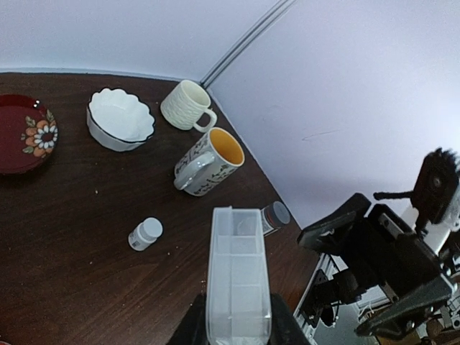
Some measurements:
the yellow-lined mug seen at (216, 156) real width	3.2 in
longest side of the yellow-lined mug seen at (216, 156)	5.6 in
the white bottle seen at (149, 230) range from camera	11.9 in
